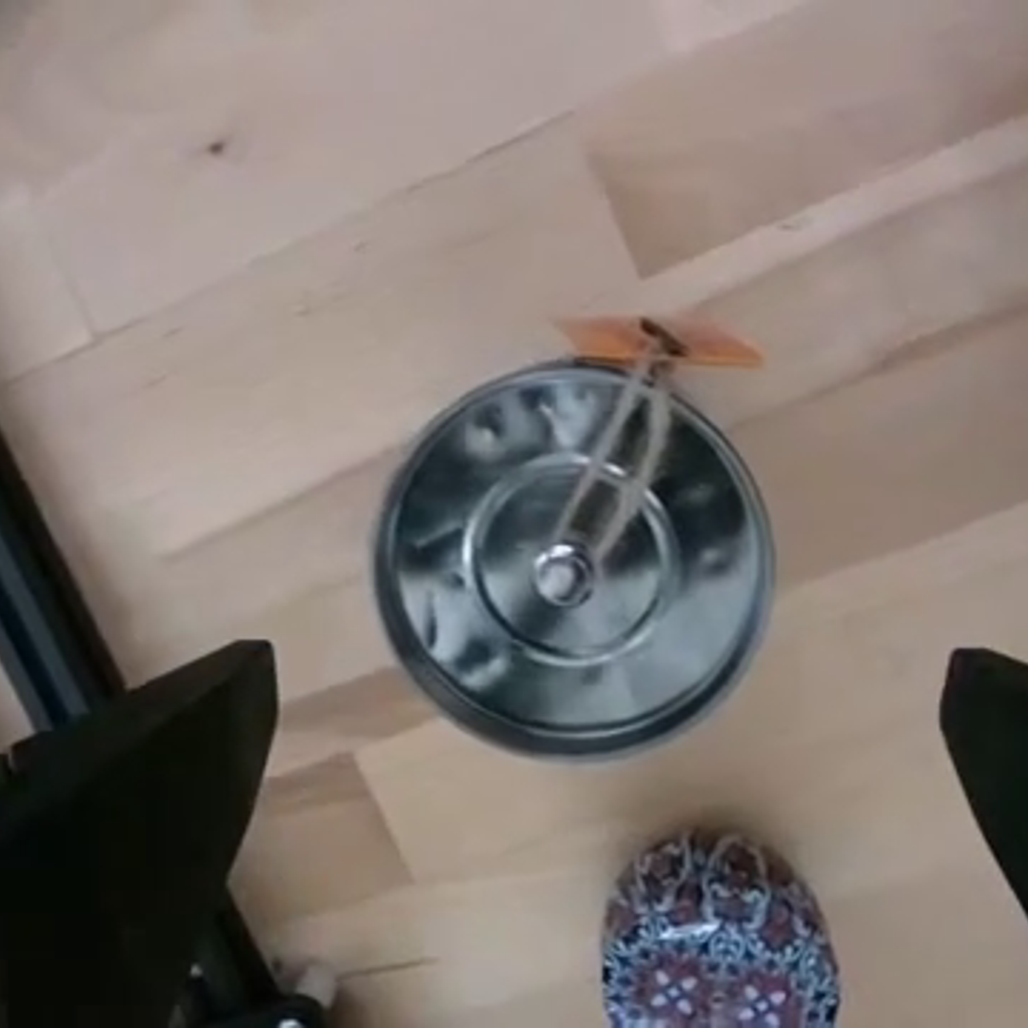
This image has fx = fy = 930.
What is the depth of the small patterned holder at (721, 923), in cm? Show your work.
Real size ≈ 5.7 cm
Edge pixels: (603, 928), (823, 928)
Size in pixels = 823 - 603 = 220 px
Depth = focal length · real size / size in pixels = 930 · 5.7 / 220 = 24.1 cm
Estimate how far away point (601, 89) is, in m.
0.241
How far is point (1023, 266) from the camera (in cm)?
23.8
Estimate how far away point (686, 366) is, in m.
0.250
